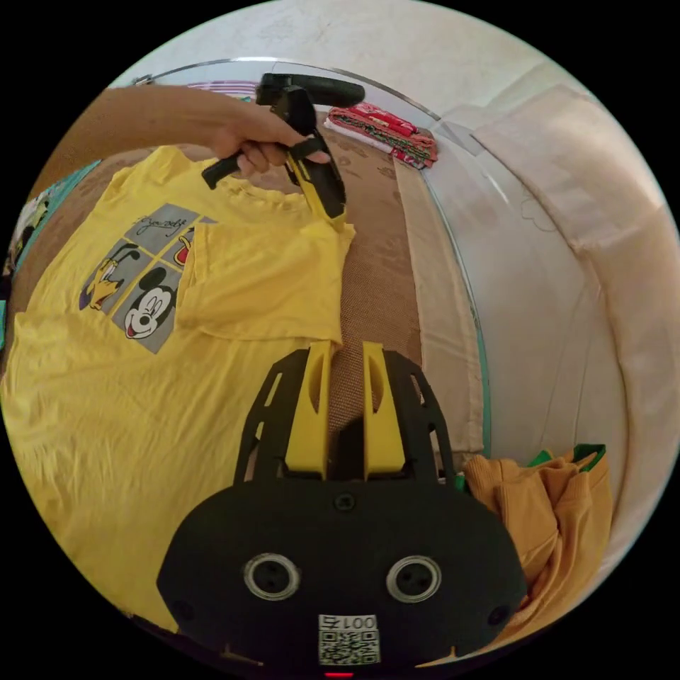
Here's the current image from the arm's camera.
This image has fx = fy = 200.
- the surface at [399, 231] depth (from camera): 53 cm
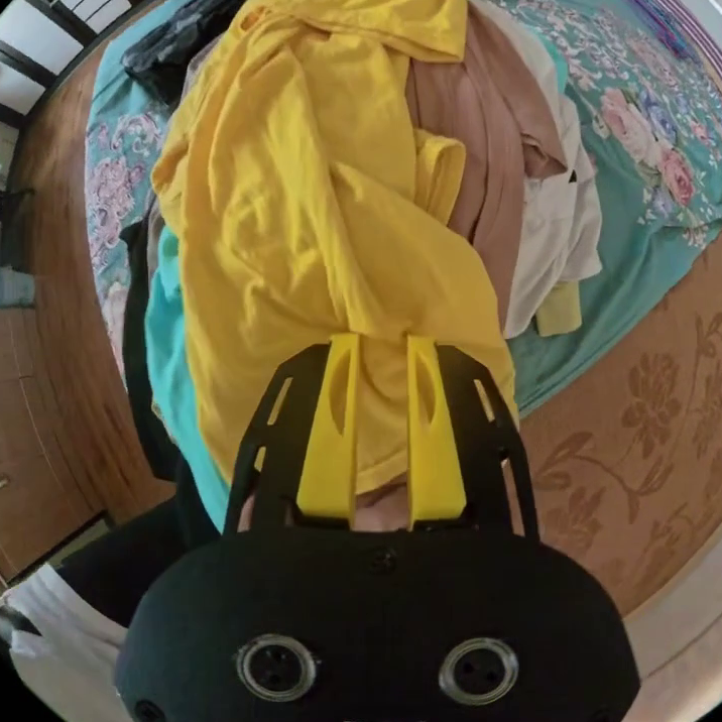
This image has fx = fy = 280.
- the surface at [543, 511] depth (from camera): 40 cm
